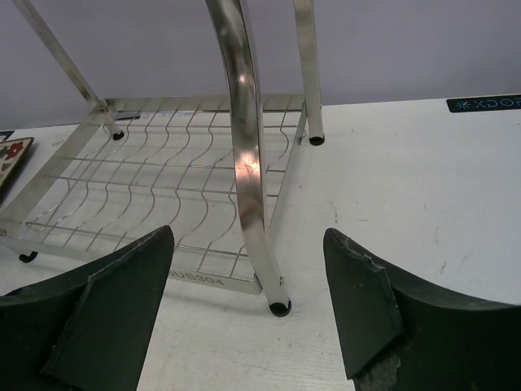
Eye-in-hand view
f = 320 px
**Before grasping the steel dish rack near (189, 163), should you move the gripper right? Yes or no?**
no

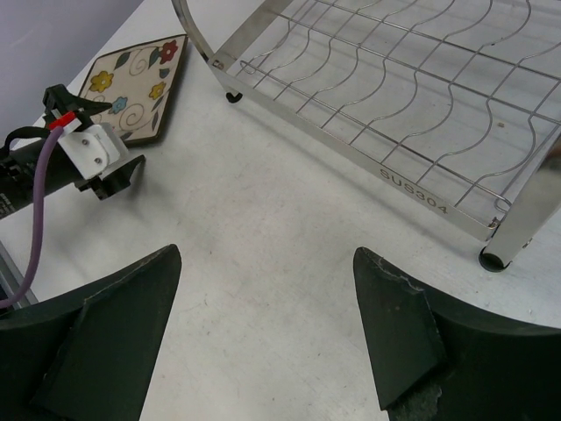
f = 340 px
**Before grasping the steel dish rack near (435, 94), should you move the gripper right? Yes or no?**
yes

